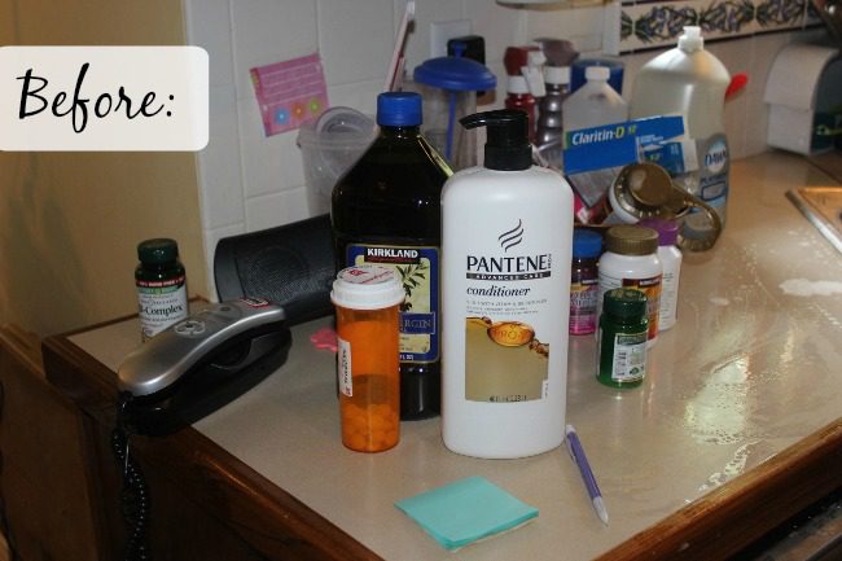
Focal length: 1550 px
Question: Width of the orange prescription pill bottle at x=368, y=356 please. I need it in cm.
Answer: 4.4 cm

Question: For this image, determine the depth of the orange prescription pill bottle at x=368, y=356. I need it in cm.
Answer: 114.3 cm

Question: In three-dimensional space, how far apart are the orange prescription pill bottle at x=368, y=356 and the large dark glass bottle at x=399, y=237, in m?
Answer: 0.096 m

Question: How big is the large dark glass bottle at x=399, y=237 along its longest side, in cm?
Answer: 24.6 cm

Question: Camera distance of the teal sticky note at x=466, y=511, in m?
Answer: 1.065 m

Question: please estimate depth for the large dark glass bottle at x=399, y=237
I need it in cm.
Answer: 117.1 cm

